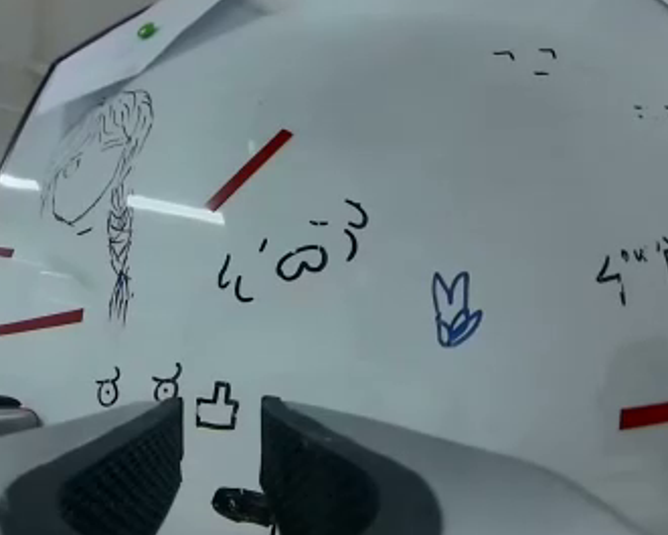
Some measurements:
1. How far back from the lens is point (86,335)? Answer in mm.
166mm from the camera.
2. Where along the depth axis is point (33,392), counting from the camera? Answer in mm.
151mm, roughly.
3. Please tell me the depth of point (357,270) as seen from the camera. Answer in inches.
Around 6.7in.
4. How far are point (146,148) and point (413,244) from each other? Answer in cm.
They're about 22.7cm apart.
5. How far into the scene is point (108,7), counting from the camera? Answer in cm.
147.1cm from the camera.
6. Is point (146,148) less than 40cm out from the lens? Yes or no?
yes
